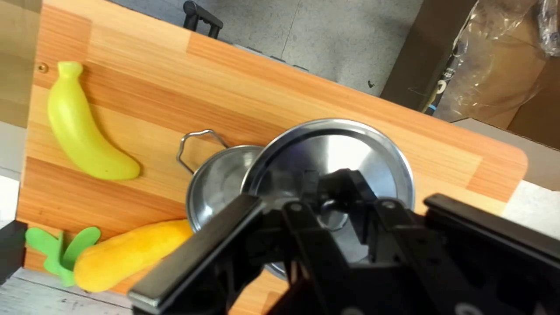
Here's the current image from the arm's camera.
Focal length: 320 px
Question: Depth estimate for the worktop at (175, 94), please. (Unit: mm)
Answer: Around 250 mm

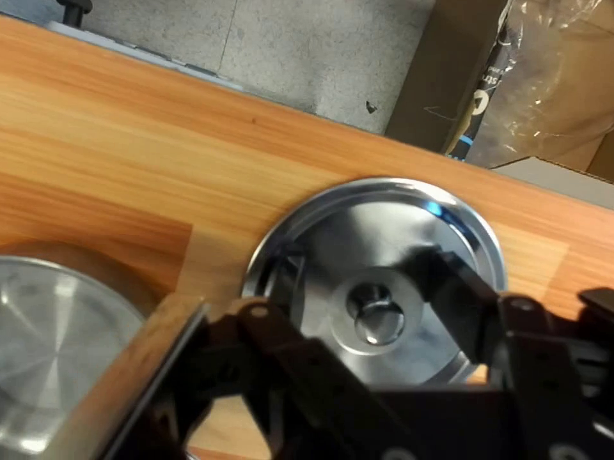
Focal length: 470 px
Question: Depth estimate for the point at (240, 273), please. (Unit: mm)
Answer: Around 168 mm

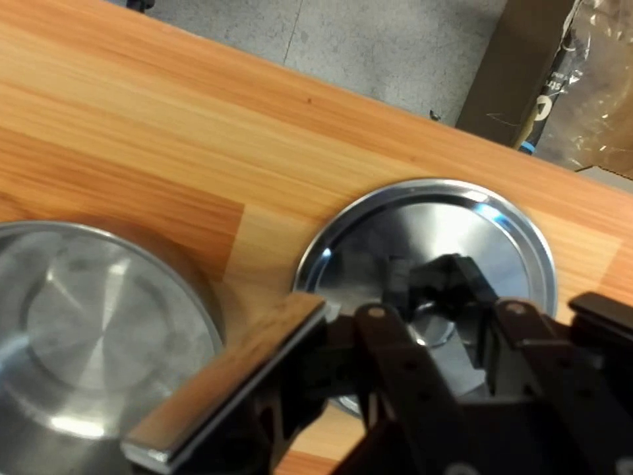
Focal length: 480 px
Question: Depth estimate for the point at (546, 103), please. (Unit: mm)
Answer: Around 365 mm

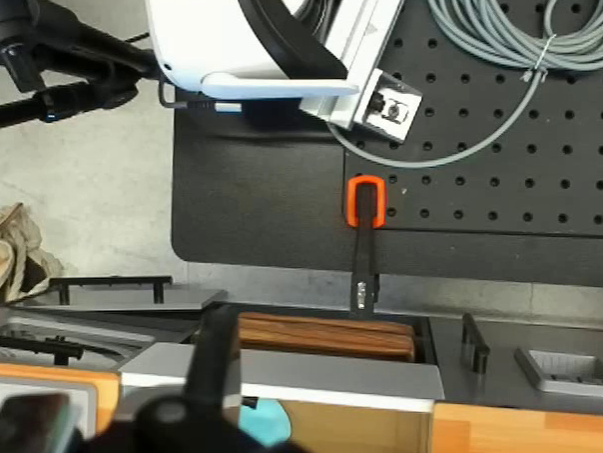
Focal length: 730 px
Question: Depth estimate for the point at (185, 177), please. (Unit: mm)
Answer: Around 631 mm

